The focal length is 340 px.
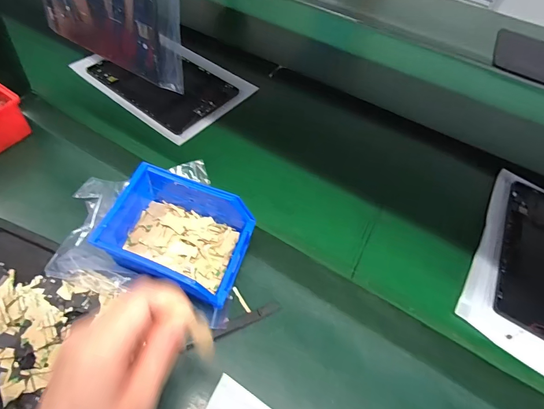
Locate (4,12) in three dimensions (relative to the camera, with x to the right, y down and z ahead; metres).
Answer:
(-0.394, -0.282, 0.438)

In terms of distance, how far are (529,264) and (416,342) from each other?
8.30 inches

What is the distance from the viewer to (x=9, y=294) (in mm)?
340

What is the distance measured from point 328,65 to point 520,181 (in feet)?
1.821

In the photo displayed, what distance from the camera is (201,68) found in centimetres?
63.0

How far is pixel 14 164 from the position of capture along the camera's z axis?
1.520 feet

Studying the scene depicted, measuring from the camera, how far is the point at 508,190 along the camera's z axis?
0.573 meters

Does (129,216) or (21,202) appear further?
(21,202)

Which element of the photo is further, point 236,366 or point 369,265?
point 369,265

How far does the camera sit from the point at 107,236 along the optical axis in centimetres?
34.3

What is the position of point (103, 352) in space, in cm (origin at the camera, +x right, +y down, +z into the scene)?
(-9.0, 7.7, 18.0)

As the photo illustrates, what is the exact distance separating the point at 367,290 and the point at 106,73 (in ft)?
1.922

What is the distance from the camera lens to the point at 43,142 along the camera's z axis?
0.487 meters

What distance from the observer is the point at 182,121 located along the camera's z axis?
54.6 cm

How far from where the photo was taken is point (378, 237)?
1.573ft

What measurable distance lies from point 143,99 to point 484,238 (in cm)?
56.4

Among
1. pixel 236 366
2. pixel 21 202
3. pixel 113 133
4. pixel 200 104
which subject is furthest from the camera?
pixel 200 104

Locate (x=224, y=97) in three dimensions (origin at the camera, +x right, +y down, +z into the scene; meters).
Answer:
(-0.090, -0.196, 0.602)

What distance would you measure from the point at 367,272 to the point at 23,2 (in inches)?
24.70

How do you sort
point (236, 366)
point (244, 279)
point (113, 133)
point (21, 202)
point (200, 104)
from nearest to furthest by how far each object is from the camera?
point (236, 366)
point (244, 279)
point (21, 202)
point (113, 133)
point (200, 104)

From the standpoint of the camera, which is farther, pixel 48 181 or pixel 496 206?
pixel 496 206

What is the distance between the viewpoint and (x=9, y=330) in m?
0.322

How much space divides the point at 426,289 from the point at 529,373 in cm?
11.7
